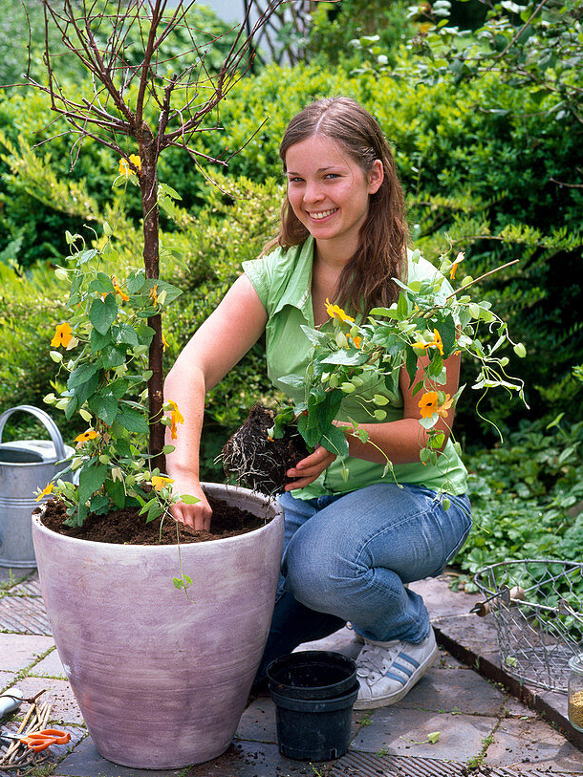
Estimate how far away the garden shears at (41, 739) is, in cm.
214.6
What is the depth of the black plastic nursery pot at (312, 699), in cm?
211.5
